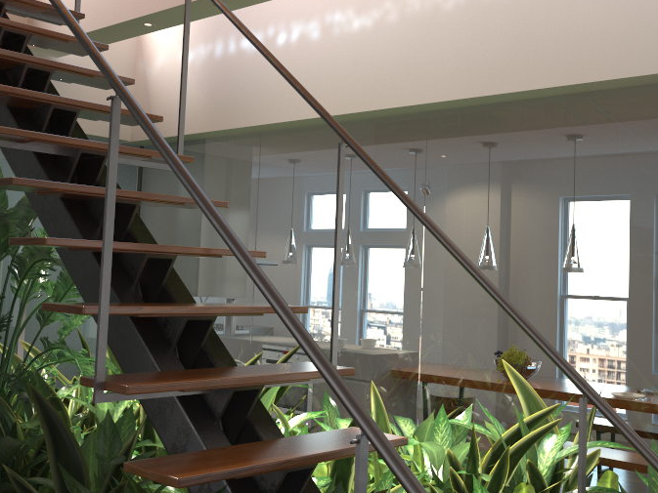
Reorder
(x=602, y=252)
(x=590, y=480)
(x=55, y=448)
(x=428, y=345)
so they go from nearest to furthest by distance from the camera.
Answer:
(x=55, y=448), (x=590, y=480), (x=602, y=252), (x=428, y=345)

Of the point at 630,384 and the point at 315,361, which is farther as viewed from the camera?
the point at 630,384

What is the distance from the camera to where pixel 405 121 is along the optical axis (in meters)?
4.29

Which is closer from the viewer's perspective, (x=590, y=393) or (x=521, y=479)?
(x=590, y=393)

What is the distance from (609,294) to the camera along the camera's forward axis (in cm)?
352

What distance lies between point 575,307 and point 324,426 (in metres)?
1.16

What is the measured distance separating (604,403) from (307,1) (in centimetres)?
318

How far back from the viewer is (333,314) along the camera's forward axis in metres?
2.58

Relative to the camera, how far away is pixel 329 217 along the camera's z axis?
4606mm

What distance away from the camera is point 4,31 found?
3.22 meters

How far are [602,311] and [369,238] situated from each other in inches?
51.2

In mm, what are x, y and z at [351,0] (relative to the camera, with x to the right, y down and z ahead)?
(115, -1260, 4380)

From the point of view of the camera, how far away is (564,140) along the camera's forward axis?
3689 mm

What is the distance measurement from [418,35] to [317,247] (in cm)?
127

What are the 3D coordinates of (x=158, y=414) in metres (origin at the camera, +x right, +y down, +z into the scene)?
(-0.44, 0.44, 2.28)

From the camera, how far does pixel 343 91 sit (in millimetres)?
4385

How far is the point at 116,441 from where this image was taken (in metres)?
2.93

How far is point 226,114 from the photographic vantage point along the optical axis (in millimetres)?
5009

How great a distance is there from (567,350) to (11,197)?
3.34 metres

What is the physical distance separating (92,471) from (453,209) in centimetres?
196

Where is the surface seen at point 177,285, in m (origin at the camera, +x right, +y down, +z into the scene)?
(-0.46, 0.12, 2.64)

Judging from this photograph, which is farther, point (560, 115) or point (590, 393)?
point (560, 115)

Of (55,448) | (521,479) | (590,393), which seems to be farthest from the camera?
(521,479)
